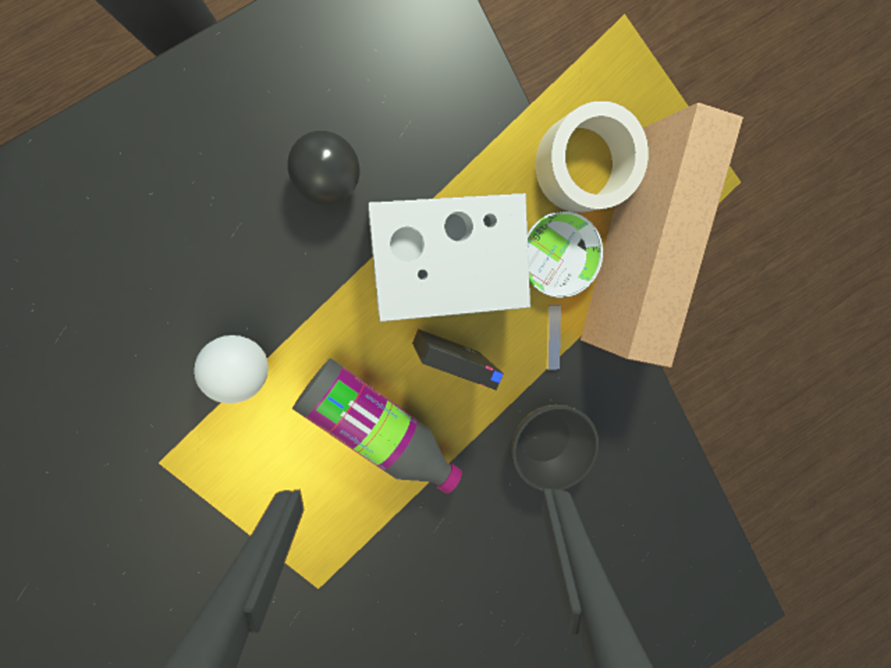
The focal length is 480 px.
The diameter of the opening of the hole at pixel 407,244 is 0.031m.
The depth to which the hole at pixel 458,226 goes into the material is 0.033m.
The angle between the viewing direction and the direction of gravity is 13°.
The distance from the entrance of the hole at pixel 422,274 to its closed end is 0.016m.
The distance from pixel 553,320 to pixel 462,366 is 0.159m.
